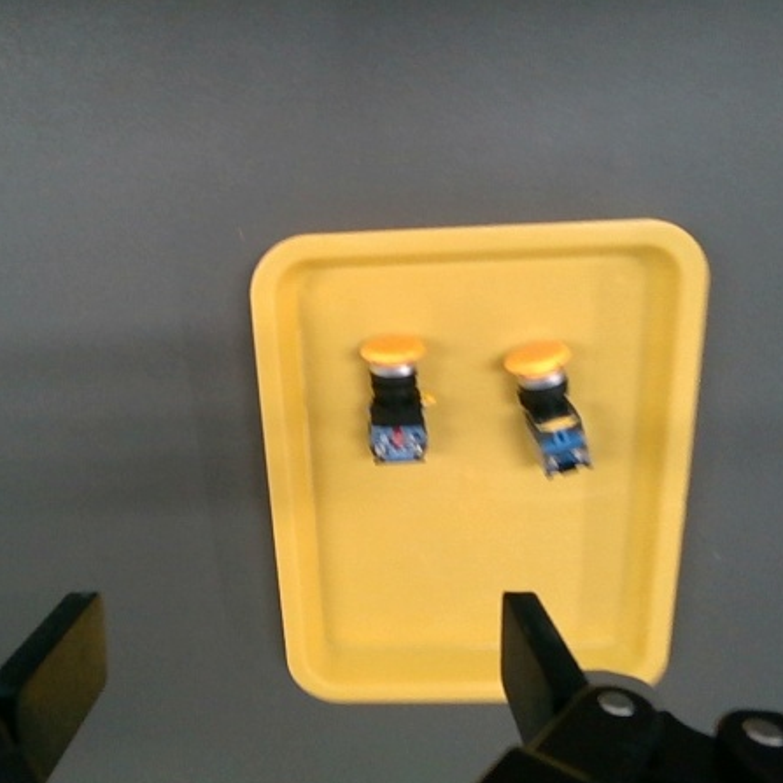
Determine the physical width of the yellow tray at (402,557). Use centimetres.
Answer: Roughly 26.7 centimetres.
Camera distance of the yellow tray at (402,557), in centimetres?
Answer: Depth: 48.7 centimetres.
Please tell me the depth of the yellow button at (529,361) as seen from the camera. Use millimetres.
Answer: Roughly 406 millimetres.
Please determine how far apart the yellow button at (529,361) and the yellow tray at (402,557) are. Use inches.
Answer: Around 6.9 inches.
